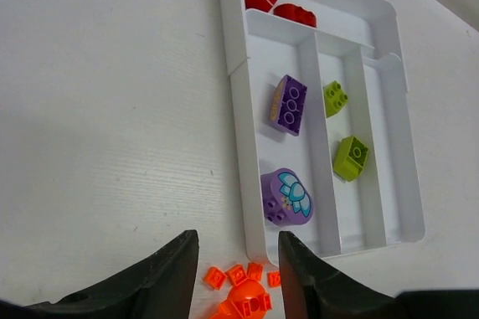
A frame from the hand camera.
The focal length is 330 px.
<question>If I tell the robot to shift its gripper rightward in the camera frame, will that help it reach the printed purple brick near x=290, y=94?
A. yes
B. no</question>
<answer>A</answer>
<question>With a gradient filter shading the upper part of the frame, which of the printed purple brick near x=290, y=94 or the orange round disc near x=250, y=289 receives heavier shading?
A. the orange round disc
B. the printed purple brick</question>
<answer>B</answer>
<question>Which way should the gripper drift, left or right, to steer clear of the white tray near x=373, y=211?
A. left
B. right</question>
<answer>A</answer>
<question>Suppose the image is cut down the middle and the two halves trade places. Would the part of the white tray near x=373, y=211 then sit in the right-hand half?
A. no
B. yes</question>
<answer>A</answer>
